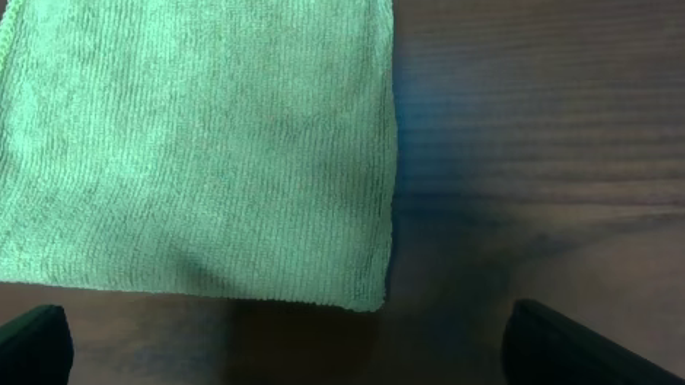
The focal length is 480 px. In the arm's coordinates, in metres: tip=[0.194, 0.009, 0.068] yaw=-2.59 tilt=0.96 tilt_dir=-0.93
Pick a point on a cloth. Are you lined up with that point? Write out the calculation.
Cloth: pixel (178, 155)
Going straight down, the gripper lands at: (302, 363)
Offset right in the picture ≈ -0.037 m
Offset up in the picture ≈ 0.060 m
Picture right, in the arm's axes = (cos(yaw), sin(yaw)) = (cos(-2.59), sin(-2.59)) = (-0.852, -0.524)
Picture up, in the arm's axes = (-sin(yaw), cos(yaw)) = (0.524, -0.852)
Move = offset right × picture right + offset up × picture up = -0.037 × (-0.852, -0.524) + 0.060 × (0.524, -0.852) = (0.063, -0.032) m
Target = tip + move = (0.194, 0.009) + (0.063, -0.032) = (0.257, -0.023) m
Distance to move = √(0.063² + (-0.032)²) = 0.071 m
Lined up (within 0.02 m)? 0.071 ≥ 0.02, so no
